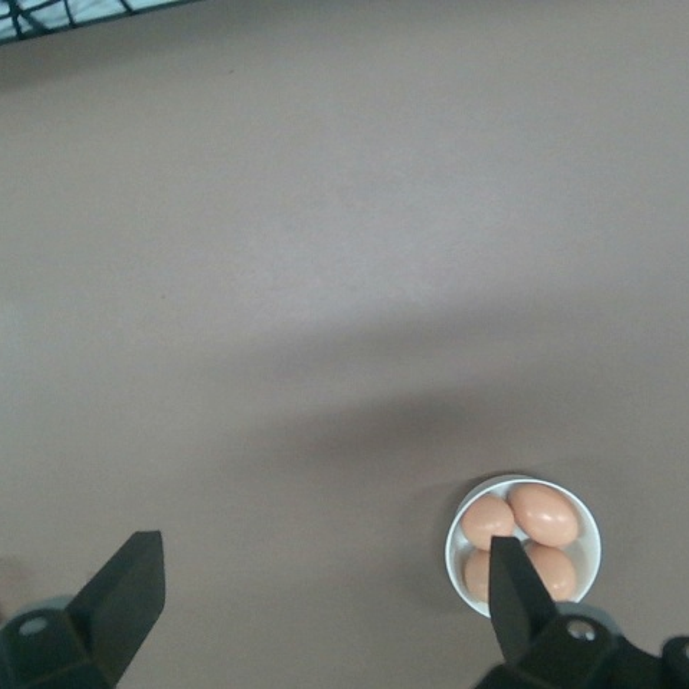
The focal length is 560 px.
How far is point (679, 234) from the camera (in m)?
0.444
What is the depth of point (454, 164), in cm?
44.5
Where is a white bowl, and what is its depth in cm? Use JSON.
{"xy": [583, 551], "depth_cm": 44.2}
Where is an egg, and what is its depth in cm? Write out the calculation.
Pixel: (544, 513)
Edge pixels: (518, 487), (571, 541)
Span in the image = √((571 − 518)² + (541 − 487)²) = 76 px
Physical span ≈ 5.7 cm
Distance = focal length × physical span ÷ span in the image = 560 × 5.7 ÷ 76 = 42.0 cm
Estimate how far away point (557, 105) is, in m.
0.437
